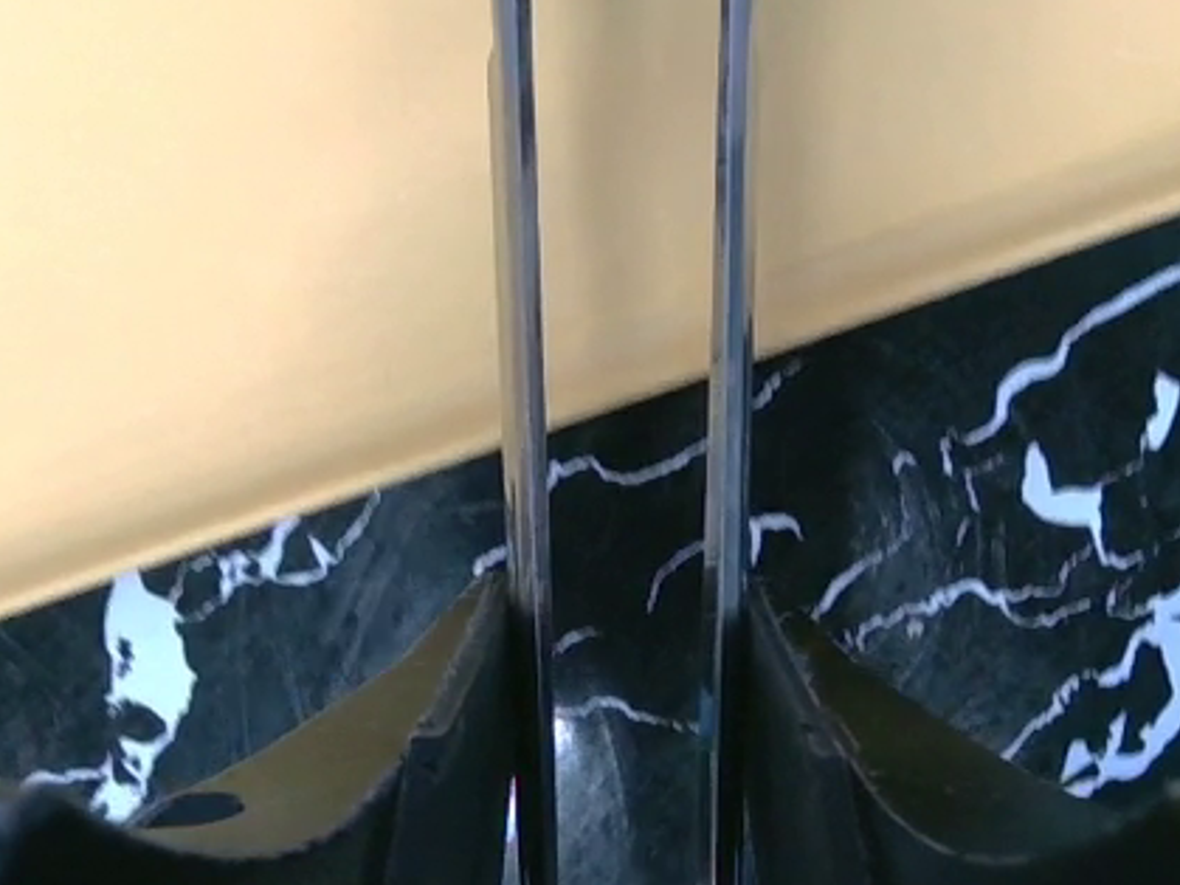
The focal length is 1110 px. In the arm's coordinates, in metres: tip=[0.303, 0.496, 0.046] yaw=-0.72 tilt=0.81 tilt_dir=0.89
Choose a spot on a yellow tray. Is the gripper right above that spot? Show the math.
Yellow tray: at (111, 159)
Spot straight below the gripper: (635, 569)
Gap right in the image ≈ -0.082 m
Gap up in the image ≈ 0.065 m
Image right, in the arm's axes = (cos(yaw), sin(yaw)) = (cos(-0.72), sin(-0.72)) = (0.752, -0.659)
Image up, in the arm's axes = (-sin(yaw), cos(yaw)) = (0.659, 0.752)
Move = gap right × image right + gap up × image up = -0.082 × (0.752, -0.659) + 0.065 × (0.659, 0.752) = (-0.019, 0.103) m
Target = tip + move = (0.303, 0.496) + (-0.019, 0.103) = (0.284, 0.599) m
Distance to move = √((-0.019)² + 0.103²) = 0.105 m
Lined up (within 0.02 m)? 0.105 ≥ 0.02, so no
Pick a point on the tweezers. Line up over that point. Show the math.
Tweezers: at (730, 463)
Spot straight below the gripper: (635, 569)
Gap right in the image ≈ 0.015 m
Gap up in the image ≈ 0.017 m
Image right, in the arm's axes = (cos(yaw), sin(yaw)) = (cos(-0.72), sin(-0.72)) = (0.752, -0.659)
Image up, in the arm's axes = (-sin(yaw), cos(yaw)) = (0.659, 0.752)
Move = gap right × image right + gap up × image up = 0.015 × (0.752, -0.659) + 0.017 × (0.659, 0.752) = (0.022, 0.003) m
Target = tip + move = (0.303, 0.496) + (0.022, 0.003) = (0.325, 0.499) m
Distance to move = √(0.022² + 0.003²) = 0.022 m
Already lined up (within 0.02 m)? 0.022 ≥ 0.02, so no
